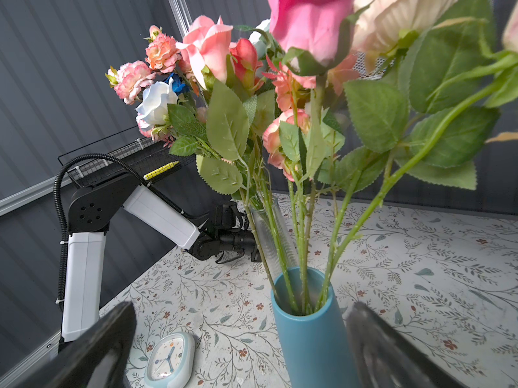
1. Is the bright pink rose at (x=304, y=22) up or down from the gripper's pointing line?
up
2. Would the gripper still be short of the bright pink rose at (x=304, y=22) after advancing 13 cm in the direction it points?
nope
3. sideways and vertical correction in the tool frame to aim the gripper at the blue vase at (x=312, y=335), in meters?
right: 0.075 m, down: 0.141 m
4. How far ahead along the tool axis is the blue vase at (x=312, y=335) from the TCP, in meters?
approximately 0.076 m
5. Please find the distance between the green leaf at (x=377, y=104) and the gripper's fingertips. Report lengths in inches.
approximately 5.3 in
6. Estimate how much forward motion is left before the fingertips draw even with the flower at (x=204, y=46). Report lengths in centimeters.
approximately 16.4 cm
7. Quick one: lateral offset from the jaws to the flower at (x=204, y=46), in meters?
left: 0.030 m
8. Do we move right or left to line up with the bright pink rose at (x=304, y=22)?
right
